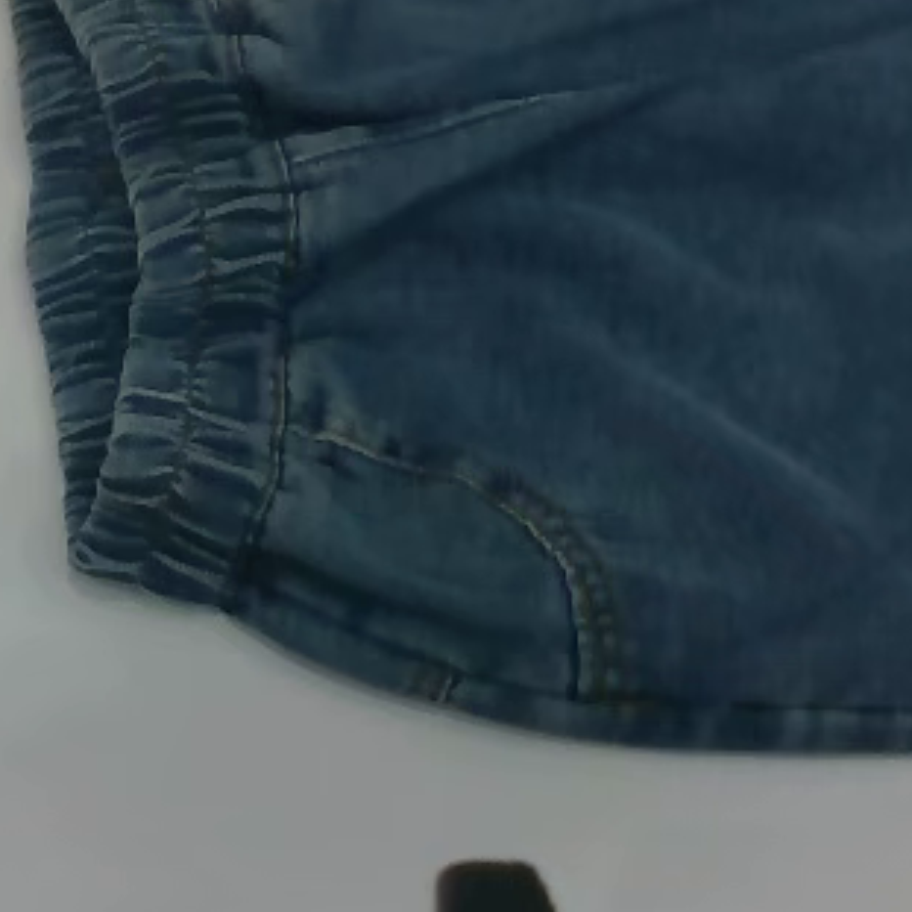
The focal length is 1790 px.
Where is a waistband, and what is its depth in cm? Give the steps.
Position in the image: (156, 180)
Opposite edges: (27, 250), (290, 229)
Size in pixels = sqrt((290 - 27)^2 + (250 - 229)^2) = 264 px
True size: about 7.4 cm
Depth = focal length * true size / size in pixels = 1790 * 7.4 / 264 = 50.2 cm
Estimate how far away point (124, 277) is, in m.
0.473
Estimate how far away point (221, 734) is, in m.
0.439
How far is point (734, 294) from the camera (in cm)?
48.1
